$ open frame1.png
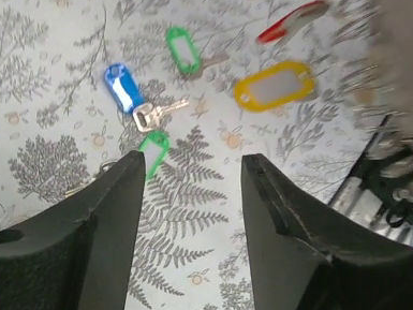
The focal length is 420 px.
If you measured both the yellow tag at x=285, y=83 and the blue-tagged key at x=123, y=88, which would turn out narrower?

the blue-tagged key

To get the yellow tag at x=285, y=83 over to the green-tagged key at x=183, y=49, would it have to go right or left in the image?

left

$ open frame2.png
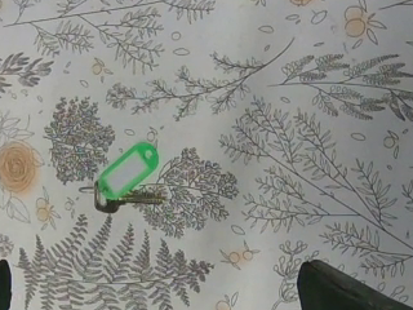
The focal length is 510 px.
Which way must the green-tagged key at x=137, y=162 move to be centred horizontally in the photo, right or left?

right

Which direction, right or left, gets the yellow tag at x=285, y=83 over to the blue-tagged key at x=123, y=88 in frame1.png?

left

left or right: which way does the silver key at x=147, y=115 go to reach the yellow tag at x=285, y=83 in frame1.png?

right

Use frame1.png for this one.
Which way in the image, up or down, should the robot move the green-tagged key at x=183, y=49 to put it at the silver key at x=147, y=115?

down

